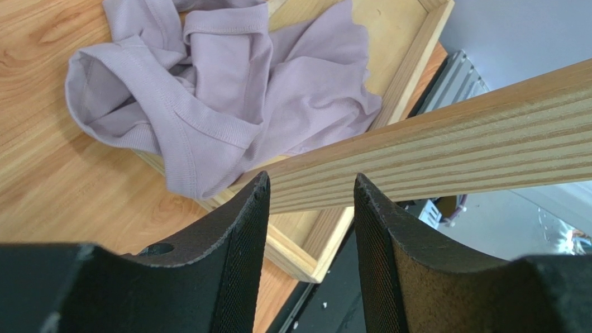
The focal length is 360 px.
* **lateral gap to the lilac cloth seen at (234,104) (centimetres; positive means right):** -8.0
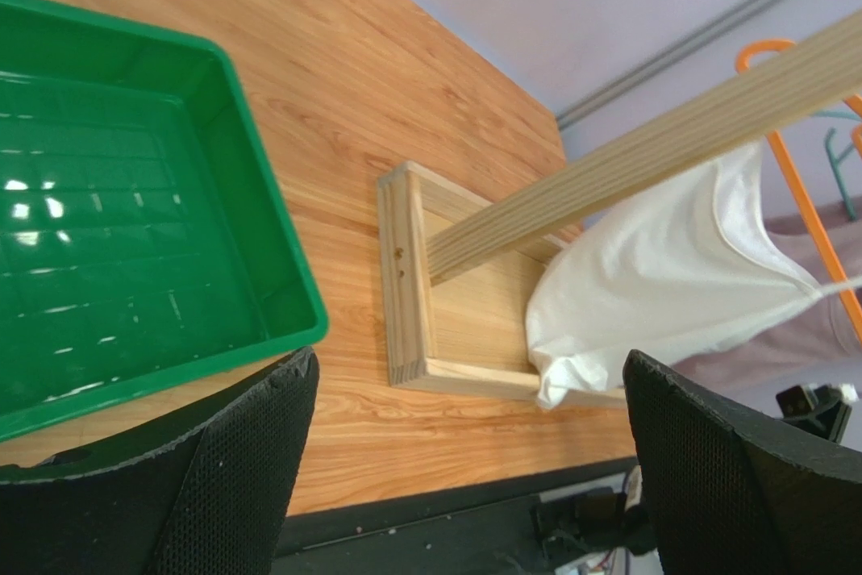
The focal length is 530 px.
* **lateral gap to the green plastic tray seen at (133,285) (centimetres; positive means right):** -23.1
